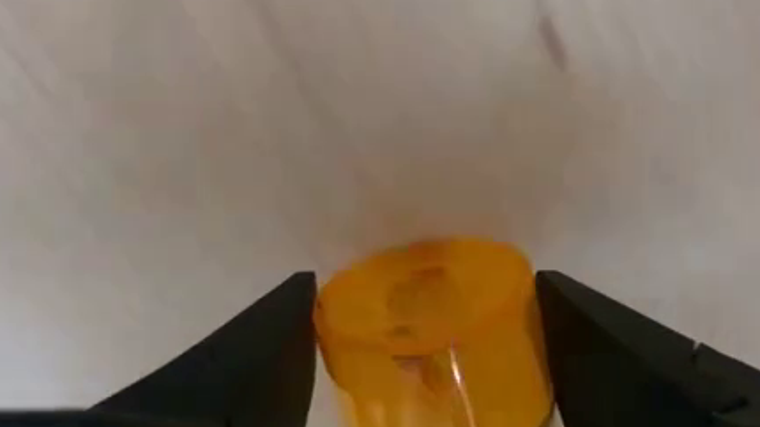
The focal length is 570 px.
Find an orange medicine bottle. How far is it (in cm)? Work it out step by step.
Position in the image: (423, 337)
Edge pixels: (342, 393), (545, 356)
Size in the image = √((545 − 342)² + (393 − 356)²) = 206 px
Real size ≈ 3.4 cm
Depth = focal length × real size ÷ size in the image = 570 × 3.4 ÷ 206 = 9.4 cm
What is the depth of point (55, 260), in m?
0.111
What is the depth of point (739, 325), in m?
0.125
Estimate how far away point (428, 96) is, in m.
0.104
